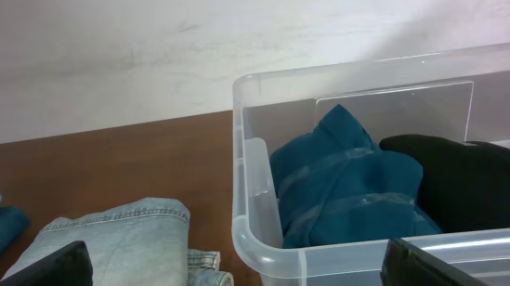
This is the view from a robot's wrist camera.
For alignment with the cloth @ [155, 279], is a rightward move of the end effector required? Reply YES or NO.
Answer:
NO
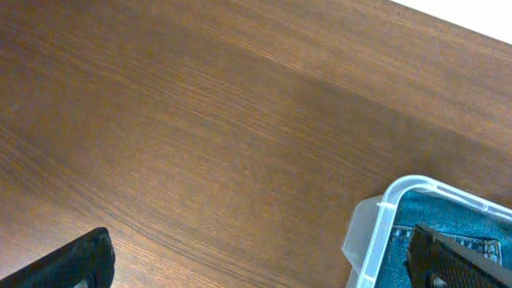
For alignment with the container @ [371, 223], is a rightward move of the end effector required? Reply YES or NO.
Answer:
YES
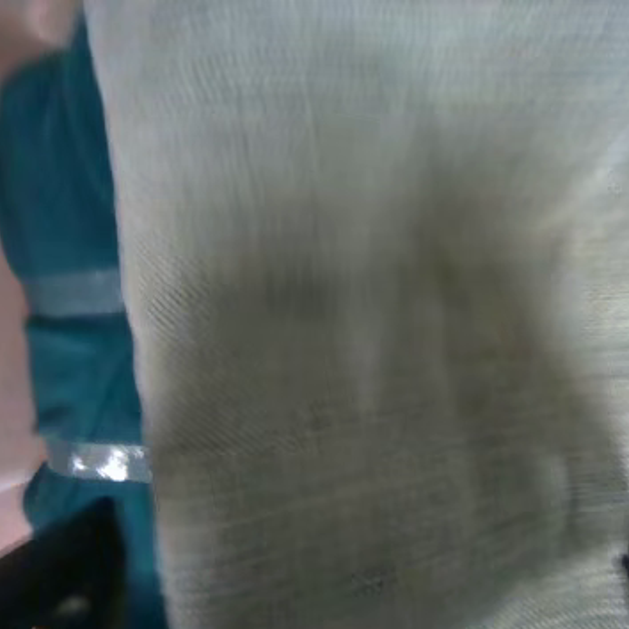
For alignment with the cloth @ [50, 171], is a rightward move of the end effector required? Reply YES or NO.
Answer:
NO
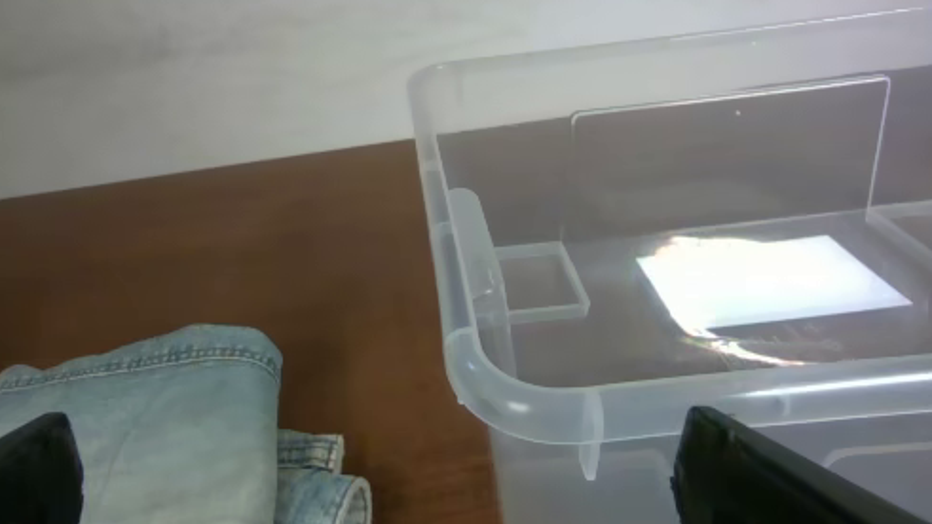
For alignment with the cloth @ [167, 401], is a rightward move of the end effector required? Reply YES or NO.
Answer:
NO
